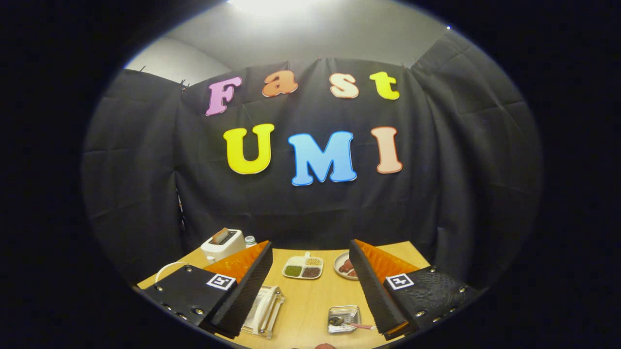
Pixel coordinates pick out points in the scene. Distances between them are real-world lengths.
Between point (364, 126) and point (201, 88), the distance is 1188 millimeters.
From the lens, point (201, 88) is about 723 millimeters away.
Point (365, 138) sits 798 millimeters from the camera.
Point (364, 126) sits 791 millimeters from the camera.
